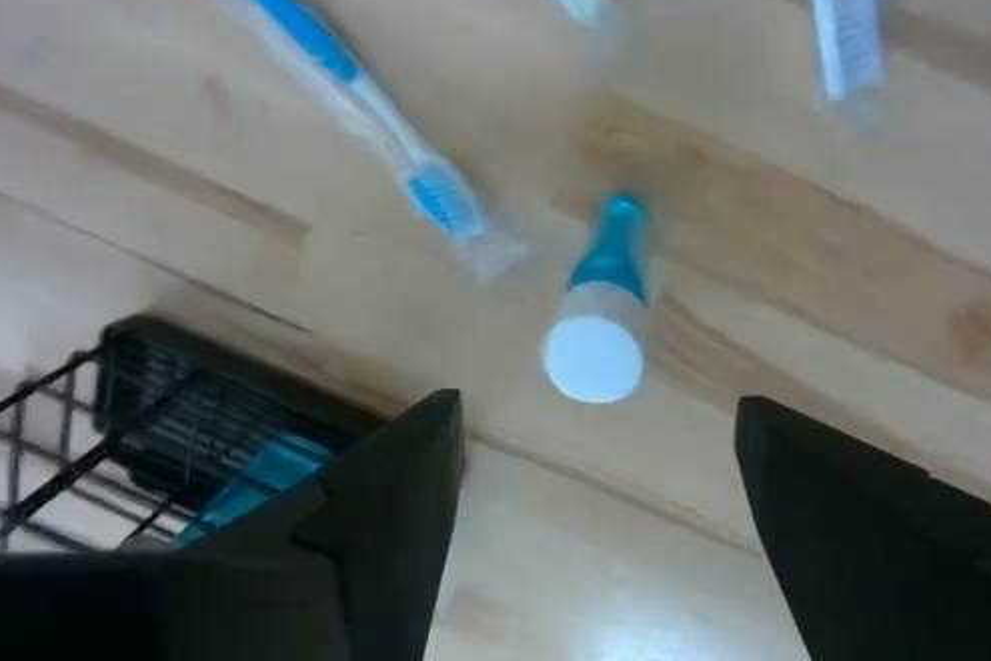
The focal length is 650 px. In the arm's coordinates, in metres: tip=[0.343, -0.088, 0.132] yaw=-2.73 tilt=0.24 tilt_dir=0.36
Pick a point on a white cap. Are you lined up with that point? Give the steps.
White cap: at (599, 331)
Where the gripper would land: (624, 351)
Gap right in the picture ≈ -0.005 m
Gap up in the picture ≈ 0.003 m
Picture right, in the arm's axes = (cos(yaw), sin(yaw)) = (cos(-2.73), sin(-2.73)) = (-0.916, -0.400)
Picture up, in the arm's axes = (-sin(yaw), cos(yaw)) = (0.400, -0.916)
Move = gap right × picture right + gap up × picture up = -0.005 × (-0.916, -0.400) + 0.003 × (0.400, -0.916) = (0.006, -0.001) m
New position = tip + move = (0.343, -0.088) + (0.006, -0.001) = (0.349, -0.089) m
Length of the move = √(0.006² + (-0.001)²) = 0.006 m
Lined up (within 0.02 m)? 0.006 < 0.02, so yes
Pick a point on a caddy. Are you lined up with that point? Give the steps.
Caddy: at (137, 439)
Where the gripper would land: (624, 351)
Gap right in the picture ≈ -0.214 m
Gap up in the picture ≈ -0.091 m
Picture right, in the arm's axes = (cos(yaw), sin(yaw)) = (cos(-2.73), sin(-2.73)) = (-0.916, -0.400)
Picture up, in the arm's axes = (-sin(yaw), cos(yaw)) = (0.400, -0.916)
Move = gap right × picture right + gap up × picture up = -0.214 × (-0.916, -0.400) + (-0.091) × (0.400, -0.916) = (0.160, 0.169) m
New position = tip + move = (0.343, -0.088) + (0.160, 0.169) = (0.503, 0.081) m
Length of the move = √(0.160² + 0.169²) = 0.233 m
Lined up (within 0.02 m)? 0.233 ≥ 0.02, so no
